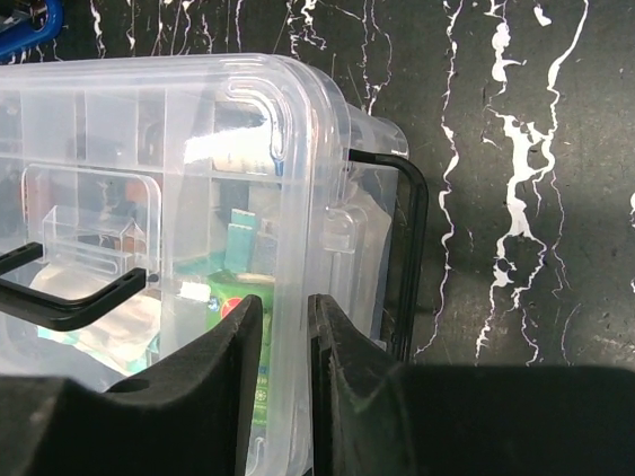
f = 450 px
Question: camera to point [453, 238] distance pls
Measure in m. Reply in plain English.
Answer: Relative to the camera, point [453, 238] sits at a depth of 0.250 metres.

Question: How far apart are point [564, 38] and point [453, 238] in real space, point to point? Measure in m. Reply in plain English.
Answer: The distance from point [564, 38] to point [453, 238] is 0.110 metres.

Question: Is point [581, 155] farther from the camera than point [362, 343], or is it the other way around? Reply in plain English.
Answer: From the camera's viewpoint, the farther of point [581, 155] and point [362, 343] is point [581, 155].

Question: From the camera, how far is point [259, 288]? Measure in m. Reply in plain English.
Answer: The distance from the camera to point [259, 288] is 0.157 metres.

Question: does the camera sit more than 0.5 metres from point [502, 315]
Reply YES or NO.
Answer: NO

